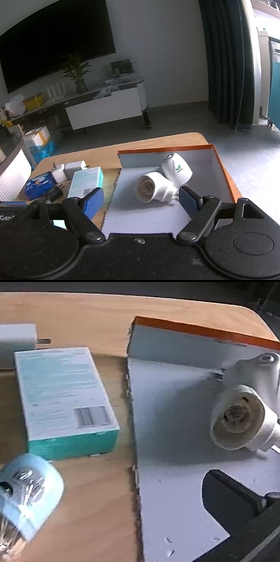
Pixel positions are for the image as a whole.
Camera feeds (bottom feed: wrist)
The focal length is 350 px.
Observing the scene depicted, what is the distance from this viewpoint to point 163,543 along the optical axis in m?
0.238

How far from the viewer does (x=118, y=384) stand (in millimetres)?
330

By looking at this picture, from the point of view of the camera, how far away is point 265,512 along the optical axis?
0.090 metres

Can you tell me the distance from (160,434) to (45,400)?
4.00 inches

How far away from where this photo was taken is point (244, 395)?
273 millimetres

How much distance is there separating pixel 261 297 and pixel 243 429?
1078 millimetres

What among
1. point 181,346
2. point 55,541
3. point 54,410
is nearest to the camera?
point 55,541

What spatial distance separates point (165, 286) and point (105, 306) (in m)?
0.911

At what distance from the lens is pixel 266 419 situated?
27.8 centimetres

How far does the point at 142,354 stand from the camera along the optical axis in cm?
35.1

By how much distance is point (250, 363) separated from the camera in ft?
1.044

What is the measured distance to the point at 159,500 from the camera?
0.259 metres

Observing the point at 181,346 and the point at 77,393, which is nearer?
the point at 77,393

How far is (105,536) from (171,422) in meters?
0.121

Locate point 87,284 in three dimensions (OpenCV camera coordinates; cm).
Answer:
(-17.2, -46.6, 112.3)

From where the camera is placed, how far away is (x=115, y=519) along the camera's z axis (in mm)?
243

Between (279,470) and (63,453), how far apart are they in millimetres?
192

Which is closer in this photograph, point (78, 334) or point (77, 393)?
point (77, 393)

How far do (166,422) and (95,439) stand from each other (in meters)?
0.078

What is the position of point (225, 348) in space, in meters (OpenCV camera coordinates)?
(0.090, -0.075, 0.355)

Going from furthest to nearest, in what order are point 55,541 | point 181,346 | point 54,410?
point 181,346 > point 54,410 > point 55,541

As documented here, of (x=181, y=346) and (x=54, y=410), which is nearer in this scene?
(x=54, y=410)

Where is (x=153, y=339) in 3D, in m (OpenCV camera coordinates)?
(0.014, -0.081, 0.341)
